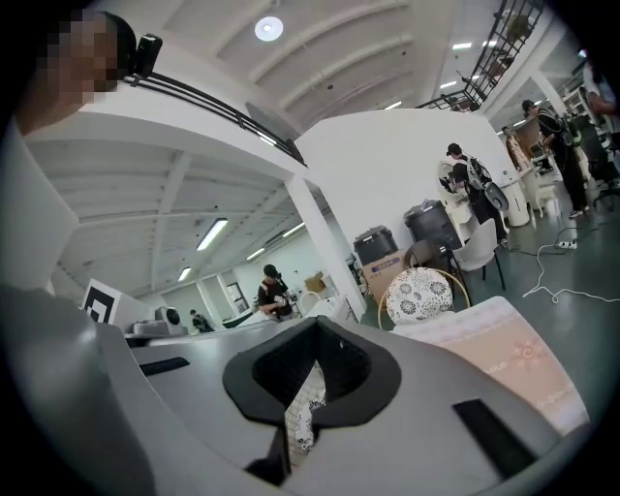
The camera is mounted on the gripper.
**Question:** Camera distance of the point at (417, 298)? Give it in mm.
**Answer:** About 743 millimeters

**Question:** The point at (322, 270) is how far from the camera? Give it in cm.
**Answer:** About 525.9 centimeters

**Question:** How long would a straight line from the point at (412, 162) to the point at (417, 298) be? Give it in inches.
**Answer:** About 94.7 inches

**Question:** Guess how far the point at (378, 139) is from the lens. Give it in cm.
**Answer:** About 216.9 centimeters

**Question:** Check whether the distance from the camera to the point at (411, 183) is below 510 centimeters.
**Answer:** Yes

